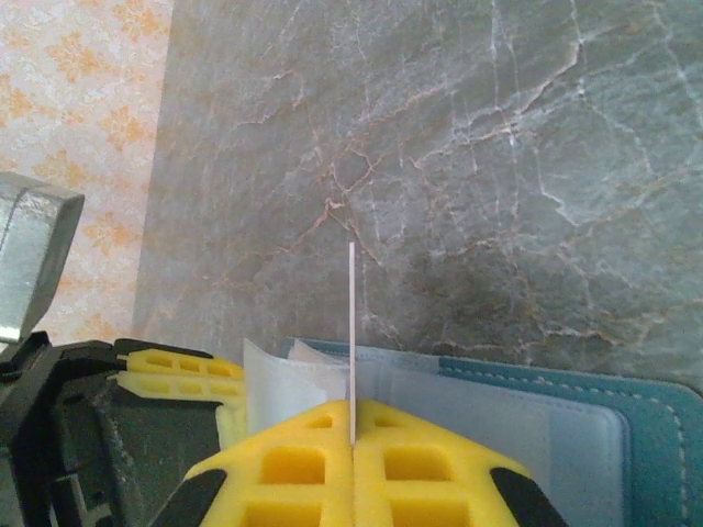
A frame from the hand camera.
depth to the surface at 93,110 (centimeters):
54.2
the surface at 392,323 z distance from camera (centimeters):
14.0
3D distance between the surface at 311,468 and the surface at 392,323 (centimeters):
7.2
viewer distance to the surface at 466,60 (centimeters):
12.4
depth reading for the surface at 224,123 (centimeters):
30.5
